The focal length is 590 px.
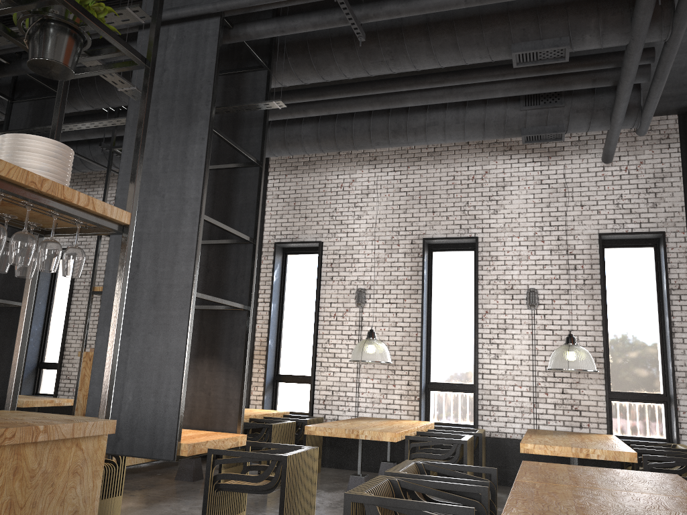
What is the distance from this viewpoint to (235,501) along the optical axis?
469cm

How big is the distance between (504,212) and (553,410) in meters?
2.77

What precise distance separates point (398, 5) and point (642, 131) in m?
3.81

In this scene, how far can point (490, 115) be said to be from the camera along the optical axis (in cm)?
721

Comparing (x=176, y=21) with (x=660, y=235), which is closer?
(x=176, y=21)

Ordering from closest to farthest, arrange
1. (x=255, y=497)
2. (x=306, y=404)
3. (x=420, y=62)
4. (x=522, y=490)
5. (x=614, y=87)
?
(x=522, y=490)
(x=420, y=62)
(x=255, y=497)
(x=614, y=87)
(x=306, y=404)

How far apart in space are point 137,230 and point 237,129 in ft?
5.36

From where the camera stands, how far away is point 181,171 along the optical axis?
4809 millimetres

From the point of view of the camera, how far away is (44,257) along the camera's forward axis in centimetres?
261

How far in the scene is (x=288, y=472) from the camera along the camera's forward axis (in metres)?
4.21

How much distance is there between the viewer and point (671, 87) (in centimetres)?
739

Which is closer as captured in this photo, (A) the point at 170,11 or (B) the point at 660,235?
(A) the point at 170,11

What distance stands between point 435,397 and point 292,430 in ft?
7.85

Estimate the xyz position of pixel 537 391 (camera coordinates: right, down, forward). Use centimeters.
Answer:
(257, 195, 791)

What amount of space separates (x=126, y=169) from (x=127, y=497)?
3314 millimetres

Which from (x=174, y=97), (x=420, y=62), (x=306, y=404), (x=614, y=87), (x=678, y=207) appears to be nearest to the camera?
(x=174, y=97)

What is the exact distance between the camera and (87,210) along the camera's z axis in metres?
2.74

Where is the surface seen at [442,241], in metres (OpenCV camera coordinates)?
(1.46, -0.06, 8.79)

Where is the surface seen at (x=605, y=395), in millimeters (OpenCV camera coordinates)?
(3362, 1934, 7633)

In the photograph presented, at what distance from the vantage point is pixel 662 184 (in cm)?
796

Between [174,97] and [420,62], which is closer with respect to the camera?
[174,97]

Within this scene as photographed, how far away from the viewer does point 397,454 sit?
325 inches

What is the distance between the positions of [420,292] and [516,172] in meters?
2.22
